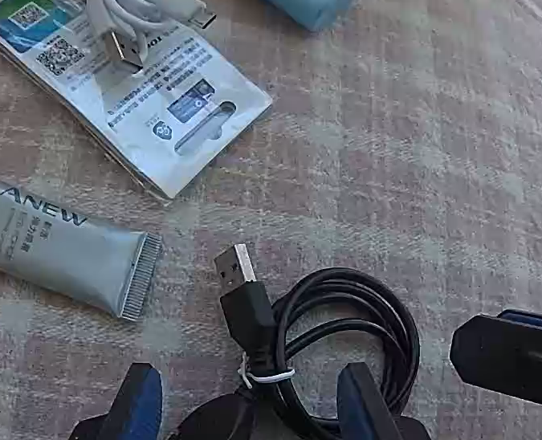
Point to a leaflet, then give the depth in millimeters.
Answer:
(139, 87), 158 millimeters

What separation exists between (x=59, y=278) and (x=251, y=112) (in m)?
0.086

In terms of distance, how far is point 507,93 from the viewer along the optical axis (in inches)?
9.03

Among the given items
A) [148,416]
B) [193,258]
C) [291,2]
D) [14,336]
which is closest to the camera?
[148,416]

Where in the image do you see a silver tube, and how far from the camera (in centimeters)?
(2, 230), 12.9 centimeters

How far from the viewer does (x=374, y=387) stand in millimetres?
105

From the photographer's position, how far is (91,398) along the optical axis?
132 mm

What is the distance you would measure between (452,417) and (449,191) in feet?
0.296

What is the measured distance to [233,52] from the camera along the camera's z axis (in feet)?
0.604

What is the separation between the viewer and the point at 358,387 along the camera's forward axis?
4.13 inches

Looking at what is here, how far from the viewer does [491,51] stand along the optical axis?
23.7 cm

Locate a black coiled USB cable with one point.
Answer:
(343, 335)

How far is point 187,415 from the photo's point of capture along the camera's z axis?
0.139m

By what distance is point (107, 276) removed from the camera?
5.47 inches

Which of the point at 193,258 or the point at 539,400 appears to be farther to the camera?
the point at 193,258

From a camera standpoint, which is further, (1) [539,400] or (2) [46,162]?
(2) [46,162]

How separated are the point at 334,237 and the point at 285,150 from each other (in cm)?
3.6

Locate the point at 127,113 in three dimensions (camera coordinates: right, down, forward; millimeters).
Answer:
(-47, -35, 155)

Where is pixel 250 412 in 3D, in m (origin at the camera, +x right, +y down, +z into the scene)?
(-0.006, 0.054, 0.132)

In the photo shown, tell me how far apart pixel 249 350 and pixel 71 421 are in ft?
0.188
